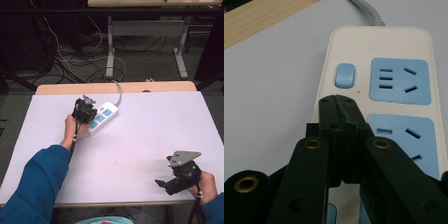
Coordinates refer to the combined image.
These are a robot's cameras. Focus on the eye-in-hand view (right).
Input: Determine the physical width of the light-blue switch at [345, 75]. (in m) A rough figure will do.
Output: 0.01m
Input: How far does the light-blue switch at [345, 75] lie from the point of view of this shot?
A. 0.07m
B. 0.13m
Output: B.
